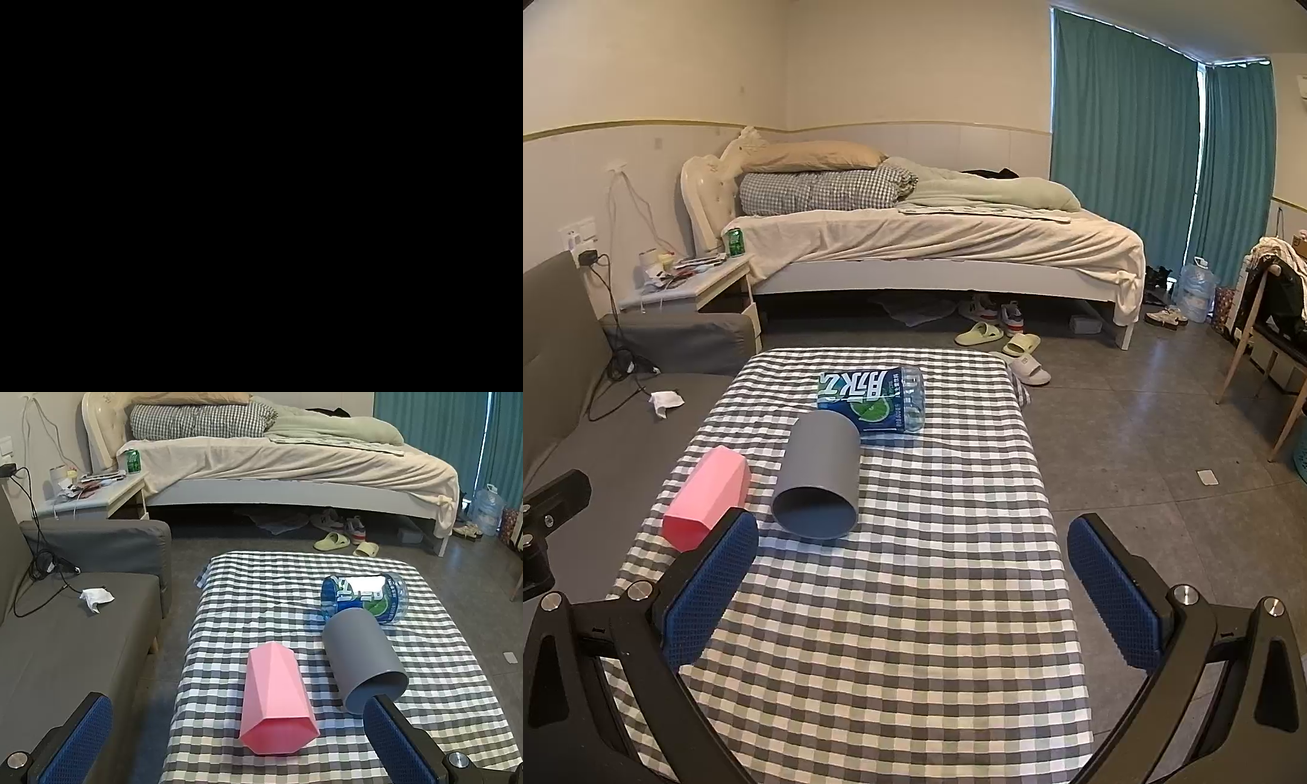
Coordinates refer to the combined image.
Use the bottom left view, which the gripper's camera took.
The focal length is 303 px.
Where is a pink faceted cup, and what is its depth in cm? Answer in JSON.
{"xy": [274, 698], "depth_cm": 24.3}
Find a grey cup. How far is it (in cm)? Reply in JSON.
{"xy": [363, 661], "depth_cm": 27.0}
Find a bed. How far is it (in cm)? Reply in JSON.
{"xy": [274, 470], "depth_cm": 146.1}
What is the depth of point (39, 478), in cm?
104.1
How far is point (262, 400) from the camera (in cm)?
176.6
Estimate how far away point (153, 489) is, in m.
1.50
